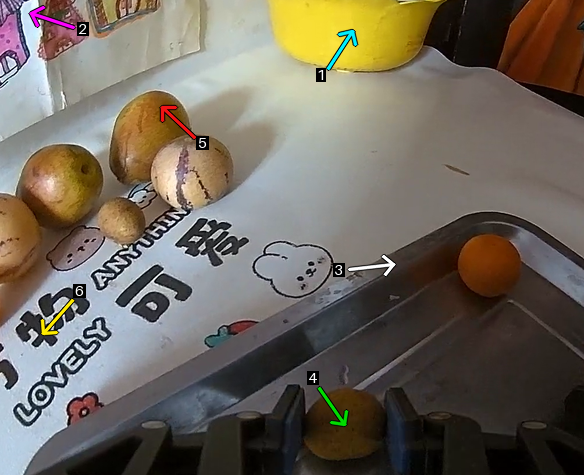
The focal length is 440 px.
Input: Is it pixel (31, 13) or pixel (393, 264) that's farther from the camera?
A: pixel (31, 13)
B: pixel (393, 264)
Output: A
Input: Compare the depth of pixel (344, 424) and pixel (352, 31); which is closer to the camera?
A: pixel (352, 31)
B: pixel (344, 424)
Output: B
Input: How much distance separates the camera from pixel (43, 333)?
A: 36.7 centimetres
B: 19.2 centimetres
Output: B
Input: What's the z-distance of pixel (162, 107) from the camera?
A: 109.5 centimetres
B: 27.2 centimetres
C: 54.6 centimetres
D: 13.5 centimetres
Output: B
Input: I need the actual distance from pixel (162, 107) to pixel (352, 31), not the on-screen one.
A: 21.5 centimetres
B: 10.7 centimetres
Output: A
